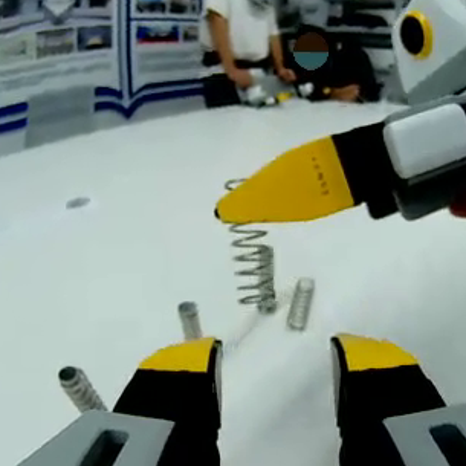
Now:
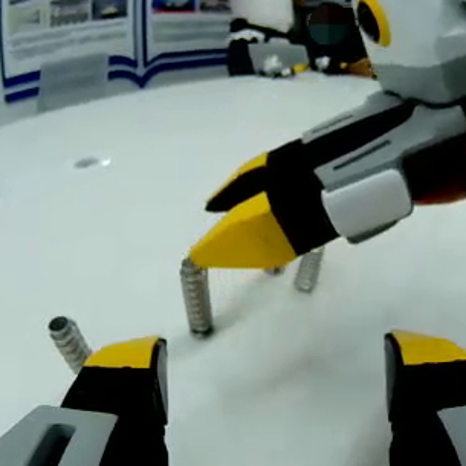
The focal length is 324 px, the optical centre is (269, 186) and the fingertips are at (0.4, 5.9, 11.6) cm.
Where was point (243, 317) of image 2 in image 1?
[242, 356]
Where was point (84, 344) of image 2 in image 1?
[94, 394]
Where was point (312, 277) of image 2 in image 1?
[303, 315]
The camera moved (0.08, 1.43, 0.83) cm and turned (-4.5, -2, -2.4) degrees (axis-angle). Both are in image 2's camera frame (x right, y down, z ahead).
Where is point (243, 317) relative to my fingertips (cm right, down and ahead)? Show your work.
Match in image 1: (242, 356)
Lens distortion: too large to triangulate
Estimated depth ≈ 20.5 cm
Right of the camera ≈ -1.7 cm
Down from the camera ≈ 8.8 cm
Offset = (right, down, depth) - fingertips = (-1.7, 8.8, 20.5) - (0.4, 5.9, 11.6) = (-2.1, 2.9, 8.9) cm
If I closed now, would that point be between the fingertips? no
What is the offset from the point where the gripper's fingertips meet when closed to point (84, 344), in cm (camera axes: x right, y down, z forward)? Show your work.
Match in image 1: (94, 394)
Lens distortion: too large to triangulate
Estimated depth ≈ 13.2 cm
Right of the camera ≈ -9.4 cm
Down from the camera ≈ 8.1 cm
Offset = (right, down, depth) - fingertips = (-9.4, 8.1, 13.2) - (0.4, 5.9, 11.6) = (-9.8, 2.2, 1.6) cm
If I closed now, would that point be between the fingertips? no
